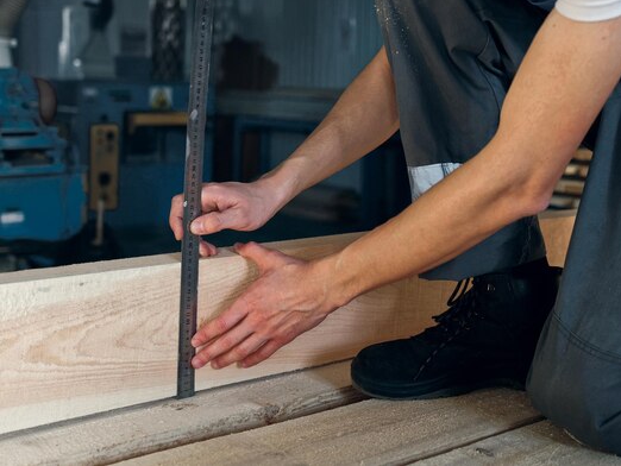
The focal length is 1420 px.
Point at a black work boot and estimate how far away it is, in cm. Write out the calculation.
Position in the image: (466, 339)
Opposite edges: (367, 394), (557, 289)
Size in pixels = √((557 - 367)² + (394 - 289)²) = 217 px
Actual size ≈ 29.0 cm
Depth = focal length · actual size / size in pixels = 1420 · 29.0 / 217 = 189.8 cm
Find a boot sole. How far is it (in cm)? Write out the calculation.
Position in the image: (430, 388)
Opposite edges: (355, 388), (524, 384)
Size in pixels = √((524 - 355)² + (388 - 384)²) = 169 px
Actual size ≈ 22.0 cm
Depth = focal length · actual size / size in pixels = 1420 · 22.0 / 169 = 184.9 cm
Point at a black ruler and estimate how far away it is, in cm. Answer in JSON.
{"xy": [194, 184], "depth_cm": 181.5}
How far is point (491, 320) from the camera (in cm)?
189.4
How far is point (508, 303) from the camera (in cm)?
189.2
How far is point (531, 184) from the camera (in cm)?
166.1
